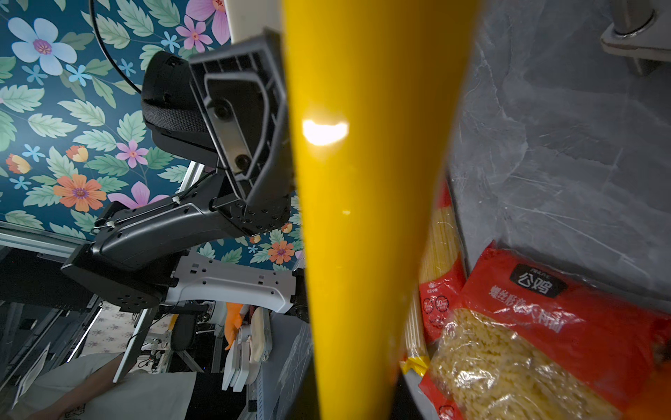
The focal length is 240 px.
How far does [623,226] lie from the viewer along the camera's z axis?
0.247 metres

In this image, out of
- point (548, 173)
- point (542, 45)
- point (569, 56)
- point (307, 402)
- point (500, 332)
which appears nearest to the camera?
point (307, 402)

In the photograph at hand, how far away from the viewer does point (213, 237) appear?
268 millimetres

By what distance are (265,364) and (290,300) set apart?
1.549 ft

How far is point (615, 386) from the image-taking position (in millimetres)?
178

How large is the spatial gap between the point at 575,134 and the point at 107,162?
884 millimetres

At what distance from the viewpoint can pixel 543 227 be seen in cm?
30.2

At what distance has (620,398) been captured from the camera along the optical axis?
17.4 centimetres

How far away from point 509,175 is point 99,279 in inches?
22.23

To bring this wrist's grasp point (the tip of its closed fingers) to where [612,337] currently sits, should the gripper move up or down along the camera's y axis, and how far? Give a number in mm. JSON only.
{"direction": "down", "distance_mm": 50}

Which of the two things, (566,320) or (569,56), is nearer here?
(566,320)

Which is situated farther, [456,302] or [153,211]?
[456,302]

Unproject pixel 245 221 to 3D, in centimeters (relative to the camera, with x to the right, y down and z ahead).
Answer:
(-10.9, 1.7, 25.5)

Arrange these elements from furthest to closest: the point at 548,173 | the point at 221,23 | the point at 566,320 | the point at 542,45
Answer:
the point at 221,23, the point at 542,45, the point at 548,173, the point at 566,320

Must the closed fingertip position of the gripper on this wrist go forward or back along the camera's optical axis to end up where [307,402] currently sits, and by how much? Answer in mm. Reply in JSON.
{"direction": "back", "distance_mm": 32}

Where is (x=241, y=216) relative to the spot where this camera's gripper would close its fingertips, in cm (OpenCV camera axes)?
(-11.3, -3.9, 15.8)

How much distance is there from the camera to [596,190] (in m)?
0.273

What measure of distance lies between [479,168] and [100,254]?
1.781ft

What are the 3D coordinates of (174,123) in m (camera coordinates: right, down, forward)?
(-0.131, -0.057, 0.178)

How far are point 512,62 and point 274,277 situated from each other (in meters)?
0.573

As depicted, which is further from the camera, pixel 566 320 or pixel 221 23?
pixel 221 23

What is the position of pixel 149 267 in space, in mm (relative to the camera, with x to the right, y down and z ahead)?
(-276, 82, 329)

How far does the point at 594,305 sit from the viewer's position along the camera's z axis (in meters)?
0.208

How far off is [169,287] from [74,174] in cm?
43.3

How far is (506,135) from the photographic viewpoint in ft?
1.257

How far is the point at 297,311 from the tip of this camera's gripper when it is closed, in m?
0.402

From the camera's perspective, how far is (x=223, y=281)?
0.391 m
